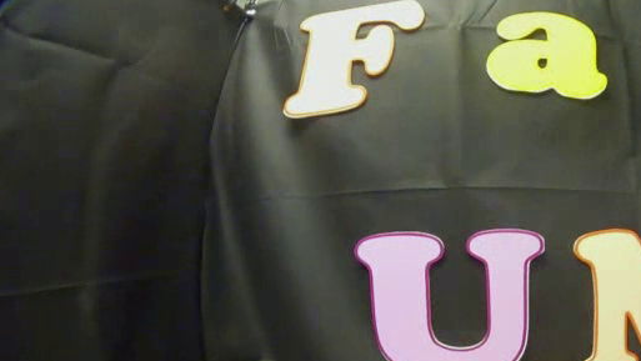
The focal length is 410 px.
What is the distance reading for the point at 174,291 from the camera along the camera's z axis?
2.133 ft

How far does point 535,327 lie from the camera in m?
0.504

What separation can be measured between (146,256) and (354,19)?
605mm

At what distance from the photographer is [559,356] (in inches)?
18.78

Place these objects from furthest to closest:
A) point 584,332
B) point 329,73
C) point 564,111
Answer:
point 329,73 → point 564,111 → point 584,332

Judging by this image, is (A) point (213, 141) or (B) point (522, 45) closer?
(B) point (522, 45)

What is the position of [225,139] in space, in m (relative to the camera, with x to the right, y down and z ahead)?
(-0.193, -0.100, 0.776)

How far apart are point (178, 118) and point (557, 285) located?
0.737 meters

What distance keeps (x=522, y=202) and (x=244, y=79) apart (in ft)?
1.993

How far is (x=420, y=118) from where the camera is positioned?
0.656 meters

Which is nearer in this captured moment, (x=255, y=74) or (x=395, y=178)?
(x=395, y=178)

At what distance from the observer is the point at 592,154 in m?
0.546

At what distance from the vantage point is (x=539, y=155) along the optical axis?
0.574m

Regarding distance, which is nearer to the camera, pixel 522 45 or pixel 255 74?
pixel 522 45

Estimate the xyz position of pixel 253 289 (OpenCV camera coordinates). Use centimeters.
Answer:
(-13.1, 21.0, 69.4)

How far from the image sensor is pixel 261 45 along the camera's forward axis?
2.660ft

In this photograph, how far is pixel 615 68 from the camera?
56.6 cm

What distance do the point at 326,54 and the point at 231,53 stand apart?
0.231 metres

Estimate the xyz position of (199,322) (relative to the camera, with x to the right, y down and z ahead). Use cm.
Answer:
(-25.0, 27.7, 69.4)

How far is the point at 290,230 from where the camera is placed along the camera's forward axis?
0.688m

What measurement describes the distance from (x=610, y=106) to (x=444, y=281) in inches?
18.24

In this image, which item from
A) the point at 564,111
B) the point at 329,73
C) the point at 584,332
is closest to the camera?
the point at 584,332

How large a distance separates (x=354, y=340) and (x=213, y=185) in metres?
0.424
